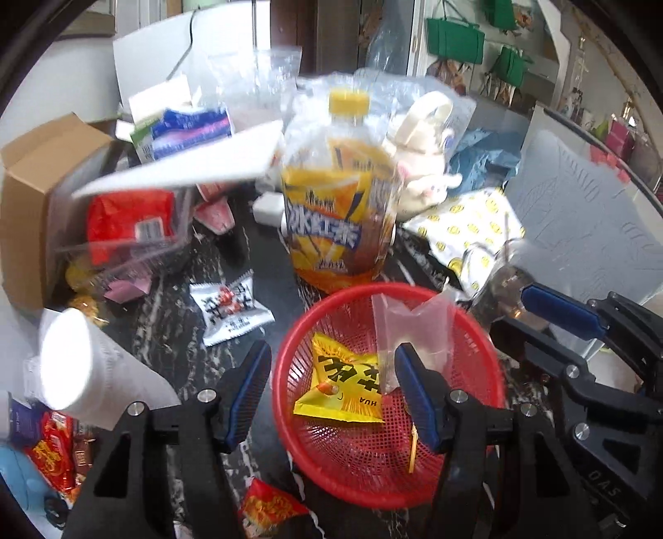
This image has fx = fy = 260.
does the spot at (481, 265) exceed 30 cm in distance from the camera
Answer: No.
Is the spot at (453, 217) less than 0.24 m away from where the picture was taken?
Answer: No.
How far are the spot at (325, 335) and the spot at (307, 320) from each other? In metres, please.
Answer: My estimate is 0.024 m.
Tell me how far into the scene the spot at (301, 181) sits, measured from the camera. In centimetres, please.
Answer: Around 18.5 cm.
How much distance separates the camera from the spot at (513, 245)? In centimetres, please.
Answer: Looks like 19.5 cm.
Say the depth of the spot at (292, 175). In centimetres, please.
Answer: 19.0 cm.
